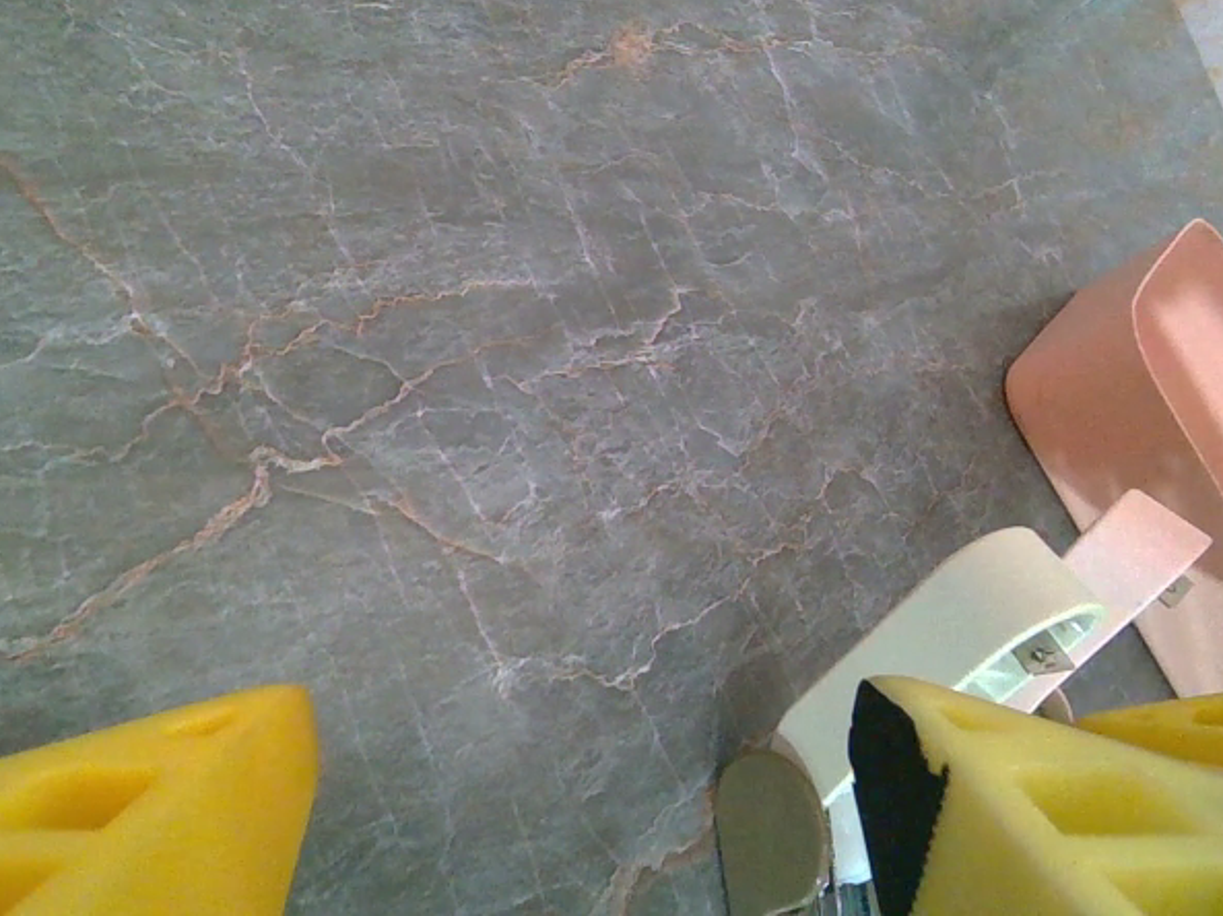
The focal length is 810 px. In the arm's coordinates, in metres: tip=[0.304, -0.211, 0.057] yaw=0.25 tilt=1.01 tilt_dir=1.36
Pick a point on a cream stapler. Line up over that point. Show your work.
Cream stapler: at (955, 630)
Going straight down, the gripper lands at: (418, 738)
Gap right in the picture ≈ 0.058 m
Gap up in the picture ≈ 0.013 m
Picture right, in the arm's axes = (cos(yaw), sin(yaw)) = (cos(0.25), sin(0.25)) = (0.969, 0.247)
Picture up, in the arm's axes = (-sin(yaw), cos(yaw)) = (-0.247, 0.969)
Move = gap right · picture right + gap up · picture up = 0.058 · (0.969, 0.247) + 0.013 · (-0.247, 0.969) = (0.053, 0.027) m
Target = tip + move = (0.304, -0.211) + (0.053, 0.027) = (0.357, -0.184) m
Length of the move = √(0.053² + 0.027²) = 0.059 m
Lined up before the move (within 0.02 m)? 0.059 ≥ 0.02, so no
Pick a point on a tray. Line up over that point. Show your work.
Tray: at (1139, 368)
Going straight down, the gripper lands at: (418, 738)
Gap right in the picture ≈ 0.188 m
Gap up in the picture ≈ 0.097 m
Picture right, in the arm's axes = (cos(yaw), sin(yaw)) = (cos(0.25), sin(0.25)) = (0.969, 0.247)
Picture up, in the arm's axes = (-sin(yaw), cos(yaw)) = (-0.247, 0.969)
Move = gap right · picture right + gap up · picture up = 0.188 · (0.969, 0.247) + 0.097 · (-0.247, 0.969) = (0.158, 0.140) m
Target = tip + move = (0.304, -0.211) + (0.158, 0.140) = (0.462, -0.071) m
Length of the move = √(0.158² + 0.140²) = 0.211 m
Lined up before the move (within 0.02 m)? 0.211 ≥ 0.02, so no
